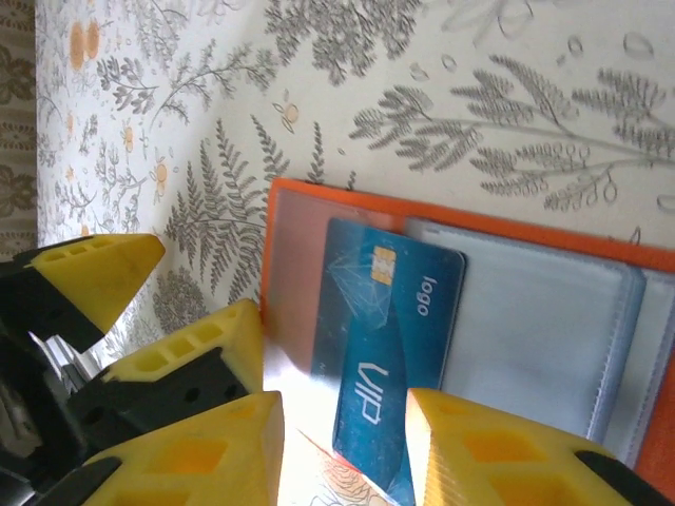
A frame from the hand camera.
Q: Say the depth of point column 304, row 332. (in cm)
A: 16.7 centimeters.
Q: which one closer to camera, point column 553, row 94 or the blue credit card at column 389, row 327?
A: Point column 553, row 94.
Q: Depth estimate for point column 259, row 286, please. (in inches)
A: 7.7 inches.
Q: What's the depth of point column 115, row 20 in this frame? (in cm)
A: 29.2 centimeters.
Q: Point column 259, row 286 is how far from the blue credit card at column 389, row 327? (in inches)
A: 3.3 inches.
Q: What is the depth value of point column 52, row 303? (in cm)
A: 21.5 centimeters.
